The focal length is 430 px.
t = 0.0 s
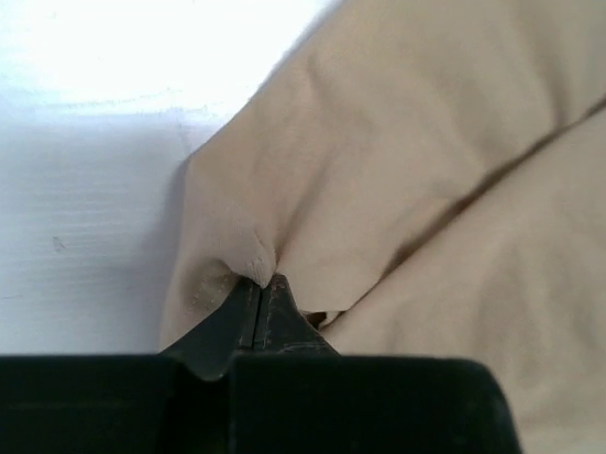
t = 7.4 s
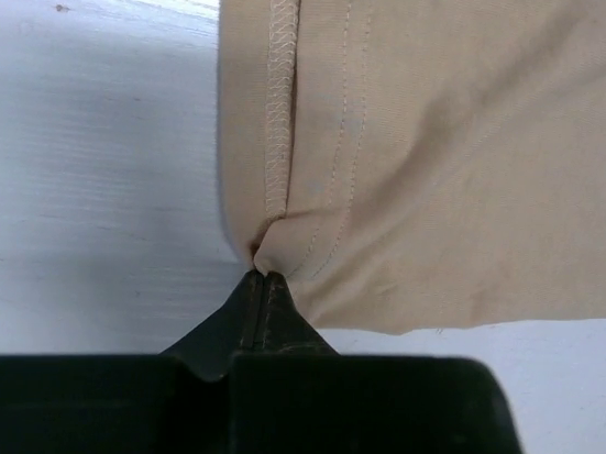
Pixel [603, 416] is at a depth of 24cm.
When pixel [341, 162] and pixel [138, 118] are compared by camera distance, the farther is pixel [341, 162].
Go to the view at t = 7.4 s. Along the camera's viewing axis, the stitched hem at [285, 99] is 13cm out.
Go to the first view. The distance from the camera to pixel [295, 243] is 17cm.
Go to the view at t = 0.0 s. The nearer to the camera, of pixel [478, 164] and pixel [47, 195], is pixel [47, 195].
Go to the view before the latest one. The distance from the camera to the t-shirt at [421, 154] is 18cm.
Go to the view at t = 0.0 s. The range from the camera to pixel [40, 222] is 16cm.
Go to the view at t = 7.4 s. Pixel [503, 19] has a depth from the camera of 14cm.
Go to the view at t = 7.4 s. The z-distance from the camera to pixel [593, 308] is 20cm.
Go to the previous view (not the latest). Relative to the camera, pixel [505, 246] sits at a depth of 18cm.
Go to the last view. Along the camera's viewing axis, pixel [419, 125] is 15cm out.
